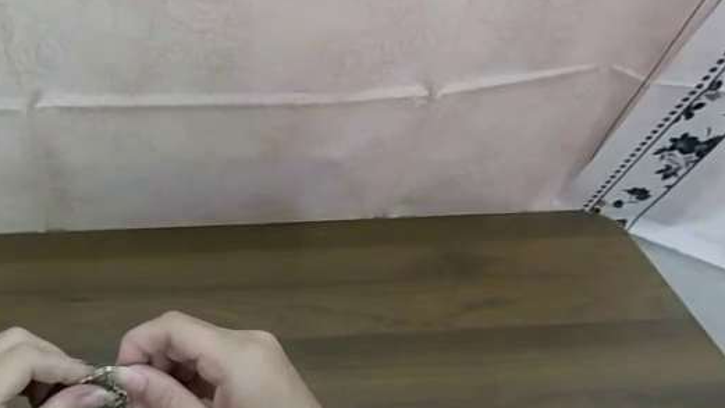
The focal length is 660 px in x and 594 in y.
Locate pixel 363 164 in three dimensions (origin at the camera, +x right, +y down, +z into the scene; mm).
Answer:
(-2, -40, 670)

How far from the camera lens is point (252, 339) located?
28.3 cm

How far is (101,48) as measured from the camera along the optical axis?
0.509m

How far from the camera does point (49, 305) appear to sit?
56.9 centimetres

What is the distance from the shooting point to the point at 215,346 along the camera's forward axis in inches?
10.63

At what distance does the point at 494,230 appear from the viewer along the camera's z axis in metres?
0.782

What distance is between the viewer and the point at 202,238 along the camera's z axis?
69.3 centimetres

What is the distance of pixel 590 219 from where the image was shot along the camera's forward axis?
82.6 centimetres

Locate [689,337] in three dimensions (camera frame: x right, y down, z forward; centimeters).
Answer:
(29.3, 14.2, 70.2)

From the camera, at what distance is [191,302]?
0.610m

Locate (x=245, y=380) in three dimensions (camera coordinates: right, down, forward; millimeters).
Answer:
(-47, 80, 266)

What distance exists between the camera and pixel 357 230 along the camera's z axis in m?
0.744
